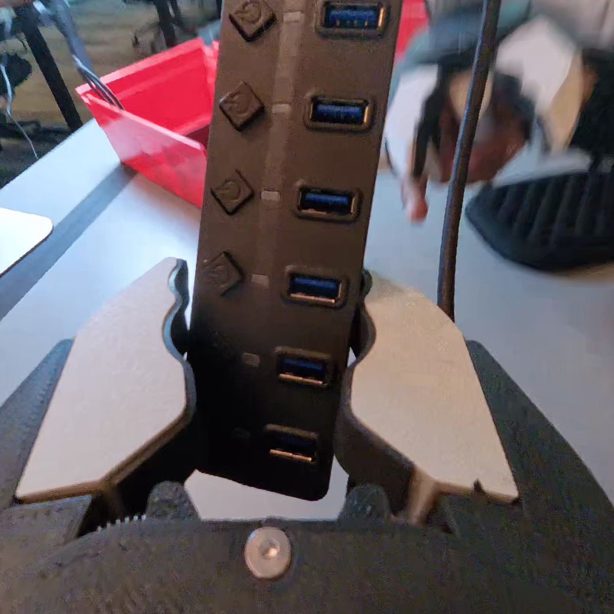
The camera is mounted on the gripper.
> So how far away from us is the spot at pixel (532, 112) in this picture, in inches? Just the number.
7.9
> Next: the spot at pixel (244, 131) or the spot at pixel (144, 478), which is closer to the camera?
spot at pixel (144, 478)
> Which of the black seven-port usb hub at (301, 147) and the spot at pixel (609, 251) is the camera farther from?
spot at pixel (609, 251)
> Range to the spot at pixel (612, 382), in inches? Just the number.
12.0
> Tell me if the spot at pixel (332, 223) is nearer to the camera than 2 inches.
no
